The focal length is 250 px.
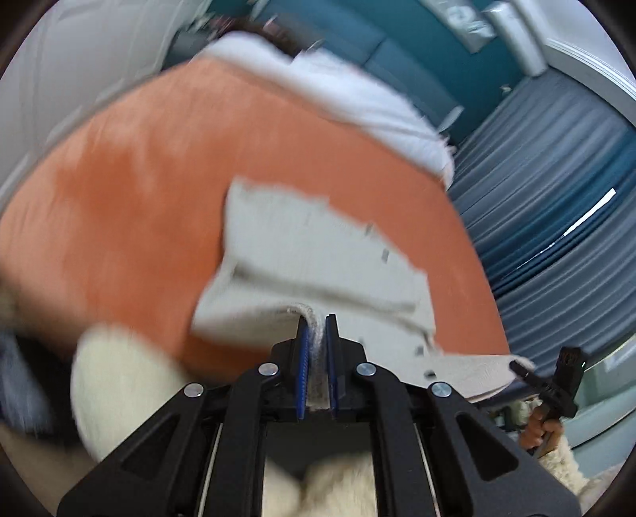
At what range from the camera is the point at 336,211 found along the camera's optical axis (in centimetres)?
56.3

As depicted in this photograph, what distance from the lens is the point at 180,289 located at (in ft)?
0.908

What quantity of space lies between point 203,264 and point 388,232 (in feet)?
1.660

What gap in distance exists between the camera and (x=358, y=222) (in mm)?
594

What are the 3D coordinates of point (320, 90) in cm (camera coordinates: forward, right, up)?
(89.9, 1.0, 75.9)

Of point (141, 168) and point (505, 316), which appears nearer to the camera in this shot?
point (141, 168)

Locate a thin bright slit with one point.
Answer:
(589, 214)

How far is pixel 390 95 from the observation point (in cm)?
129.3

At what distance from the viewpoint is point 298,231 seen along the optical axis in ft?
1.439

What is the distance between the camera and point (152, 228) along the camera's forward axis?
0.290m

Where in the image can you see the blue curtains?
(557,207)

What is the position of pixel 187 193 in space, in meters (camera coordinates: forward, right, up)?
(0.357, -0.219, 0.113)

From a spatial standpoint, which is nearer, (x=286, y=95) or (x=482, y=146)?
(x=286, y=95)

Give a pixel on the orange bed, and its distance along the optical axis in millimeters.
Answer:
[131,198], 287 millimeters

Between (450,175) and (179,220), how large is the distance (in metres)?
1.781

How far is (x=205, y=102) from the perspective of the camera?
0.530 m

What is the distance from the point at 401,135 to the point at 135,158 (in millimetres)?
1327

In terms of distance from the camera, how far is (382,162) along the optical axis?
1.017 m

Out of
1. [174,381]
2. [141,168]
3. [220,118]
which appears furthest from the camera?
[220,118]

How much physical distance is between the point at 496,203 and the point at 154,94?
2.201 m
